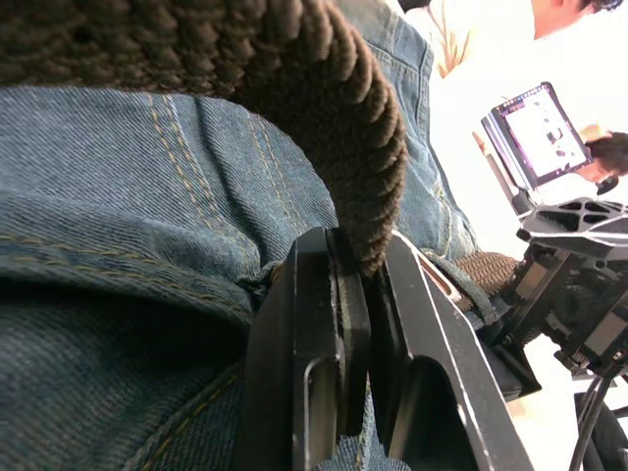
Question: Which one is less deep in the scene, the spot at pixel (273, 172) or the braided belt @ (325, 108)?
Answer: braided belt @ (325, 108)

Question: Of the two, the spot at pixel (79, 346) and the spot at pixel (225, 115), which is closest to the camera?
Answer: spot at pixel (79, 346)

Question: How far from the camera would you say the spot at pixel (403, 162) is in centimeters? Roughly is fine. Leave out the unit.
Answer: 6

Question: For this image, determine the depth of the spot at pixel (535, 308). Answer in centimeters. Roughly is fine. Leave out the unit.
Answer: 19

Question: What is the distance between the spot at pixel (160, 181) and the braided belt @ (325, 108), measured point to point in centimeters? Roughly is fine. Leave out the unit.
Answer: 6

Question: Compare the depth of the spot at pixel (160, 181) and the spot at pixel (131, 312); which is closer to the camera?
Answer: spot at pixel (131, 312)

Question: I need the actual distance from the spot at pixel (225, 115) to the spot at pixel (79, 346), not the on-screen one. Answer in centimeters. Roughly is fine. Leave out the unit.
Answer: 9

Question: How far apart are the spot at pixel (273, 172) and the spot at pixel (403, 162) in real space, point to point in centimeters? Roughly is fine. Leave out the unit.
Answer: 9

